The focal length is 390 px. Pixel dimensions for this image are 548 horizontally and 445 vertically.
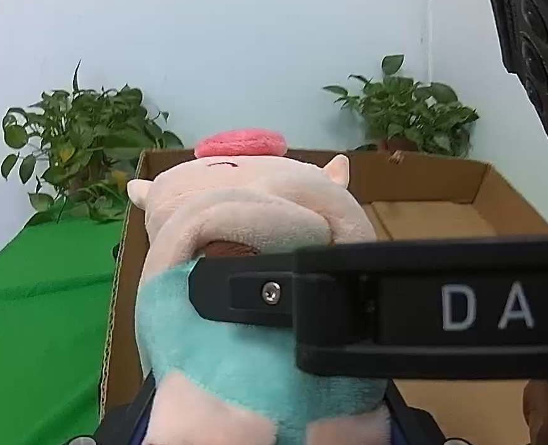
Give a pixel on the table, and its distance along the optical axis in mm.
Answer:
[2,374], 306 mm

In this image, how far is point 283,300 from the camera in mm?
73

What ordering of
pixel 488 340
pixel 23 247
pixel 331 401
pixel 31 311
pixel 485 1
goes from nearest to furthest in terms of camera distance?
pixel 488 340 < pixel 331 401 < pixel 31 311 < pixel 23 247 < pixel 485 1

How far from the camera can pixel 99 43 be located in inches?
40.48

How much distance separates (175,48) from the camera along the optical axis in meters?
1.077

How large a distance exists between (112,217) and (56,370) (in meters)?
0.499

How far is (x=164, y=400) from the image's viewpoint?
0.082 metres

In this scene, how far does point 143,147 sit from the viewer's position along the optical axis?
0.856 metres

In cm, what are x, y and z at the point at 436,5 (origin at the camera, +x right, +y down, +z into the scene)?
(54.7, -75.8, 109.2)

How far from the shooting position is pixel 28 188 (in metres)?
0.896

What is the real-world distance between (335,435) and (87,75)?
4.110 feet

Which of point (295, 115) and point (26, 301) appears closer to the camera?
point (26, 301)

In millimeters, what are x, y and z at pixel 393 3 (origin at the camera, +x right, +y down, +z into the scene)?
(399, -754, 1116)

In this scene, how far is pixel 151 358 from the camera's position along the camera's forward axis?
9.4 cm

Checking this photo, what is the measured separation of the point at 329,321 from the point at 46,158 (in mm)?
1038

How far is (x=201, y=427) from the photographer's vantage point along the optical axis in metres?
0.077

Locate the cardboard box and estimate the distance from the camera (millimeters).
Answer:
(448,211), 448 millimeters

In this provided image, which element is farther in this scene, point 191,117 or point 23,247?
point 191,117

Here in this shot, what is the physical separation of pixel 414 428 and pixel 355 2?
1308 mm
